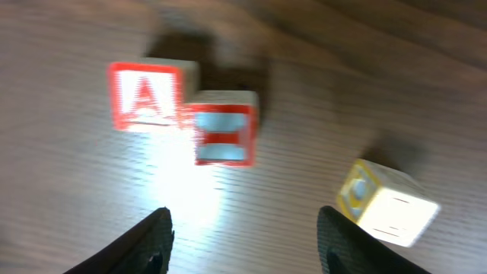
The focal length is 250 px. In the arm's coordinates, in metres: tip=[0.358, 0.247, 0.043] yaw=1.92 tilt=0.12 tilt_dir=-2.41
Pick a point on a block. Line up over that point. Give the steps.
Block: pixel (384, 201)
Spot straight below the gripper: (245, 166)
Gap right in the image ≈ 0.066 m
Gap up in the image ≈ -0.003 m
Image right, in the arm's axes = (cos(yaw), sin(yaw)) = (cos(1.92), sin(1.92)) = (-0.342, 0.940)
Image up, in the arm's axes = (-sin(yaw), cos(yaw)) = (-0.940, -0.342)
Move = gap right · image right + gap up · image up = 0.066 · (-0.342, 0.940) + (-0.003) · (-0.940, -0.342) = (-0.020, 0.063) m
New position = tip + move = (0.358, 0.247) + (-0.020, 0.063) = (0.338, 0.310) m
Length of the move = √((-0.020)² + 0.063²) = 0.066 m
Lined up already (within 0.02 m)? 0.066 ≥ 0.02, so no
